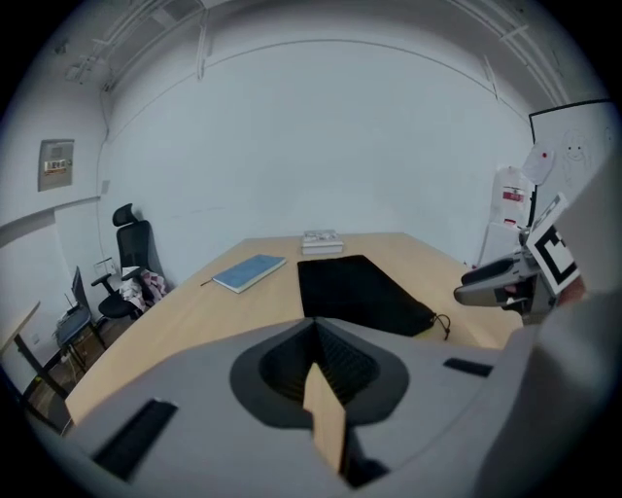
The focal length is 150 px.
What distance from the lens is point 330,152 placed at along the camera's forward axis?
0.725m

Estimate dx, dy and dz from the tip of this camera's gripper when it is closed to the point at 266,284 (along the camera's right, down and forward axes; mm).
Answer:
(-129, 49, 272)

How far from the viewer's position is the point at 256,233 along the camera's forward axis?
2.913ft

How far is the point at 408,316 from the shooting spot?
0.235 meters

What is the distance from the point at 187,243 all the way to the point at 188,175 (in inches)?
20.08

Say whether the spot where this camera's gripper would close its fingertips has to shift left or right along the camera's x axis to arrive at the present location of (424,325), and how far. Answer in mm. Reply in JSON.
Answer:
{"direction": "right", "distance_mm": 197}

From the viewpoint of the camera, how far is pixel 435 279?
339mm

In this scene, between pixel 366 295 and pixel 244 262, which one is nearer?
pixel 366 295

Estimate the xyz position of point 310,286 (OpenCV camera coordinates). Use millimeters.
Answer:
(-2, 99, 358)

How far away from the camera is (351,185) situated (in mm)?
777

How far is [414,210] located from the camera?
0.795 meters

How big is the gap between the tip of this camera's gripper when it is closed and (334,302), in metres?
0.203

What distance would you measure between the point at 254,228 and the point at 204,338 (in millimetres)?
749

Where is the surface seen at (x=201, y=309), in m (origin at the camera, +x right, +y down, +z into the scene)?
(-0.254, 0.146, 0.278)

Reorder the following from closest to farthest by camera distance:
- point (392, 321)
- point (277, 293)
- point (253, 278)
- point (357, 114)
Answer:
point (392, 321), point (277, 293), point (253, 278), point (357, 114)

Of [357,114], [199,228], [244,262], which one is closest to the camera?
[244,262]

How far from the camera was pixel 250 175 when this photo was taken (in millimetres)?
780

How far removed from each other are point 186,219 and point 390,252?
130.7cm

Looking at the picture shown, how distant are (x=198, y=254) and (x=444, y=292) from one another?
1.374 metres

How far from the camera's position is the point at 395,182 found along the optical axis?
754 mm

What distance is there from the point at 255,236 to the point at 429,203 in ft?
3.753

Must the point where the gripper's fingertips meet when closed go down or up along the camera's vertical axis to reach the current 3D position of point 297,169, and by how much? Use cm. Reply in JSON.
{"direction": "up", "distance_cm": 48.8}

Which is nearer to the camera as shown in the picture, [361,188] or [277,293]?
[277,293]

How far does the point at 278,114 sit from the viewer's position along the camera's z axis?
662 mm

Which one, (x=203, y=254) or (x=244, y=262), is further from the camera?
(x=203, y=254)

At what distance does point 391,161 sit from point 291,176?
590 mm

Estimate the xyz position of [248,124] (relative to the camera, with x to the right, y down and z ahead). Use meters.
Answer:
(-0.375, -0.735, 0.680)
